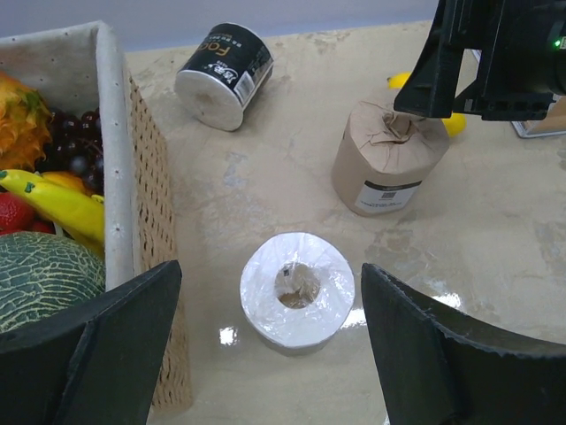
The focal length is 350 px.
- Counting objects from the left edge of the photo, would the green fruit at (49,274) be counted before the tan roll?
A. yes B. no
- A
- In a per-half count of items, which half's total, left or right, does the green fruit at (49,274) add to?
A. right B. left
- B
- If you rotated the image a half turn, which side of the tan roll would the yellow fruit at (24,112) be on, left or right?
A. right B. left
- A
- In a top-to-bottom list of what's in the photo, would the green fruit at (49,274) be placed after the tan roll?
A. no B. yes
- B
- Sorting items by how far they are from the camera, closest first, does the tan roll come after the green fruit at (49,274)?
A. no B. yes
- B
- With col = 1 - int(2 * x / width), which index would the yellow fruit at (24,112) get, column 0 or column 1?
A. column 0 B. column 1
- B
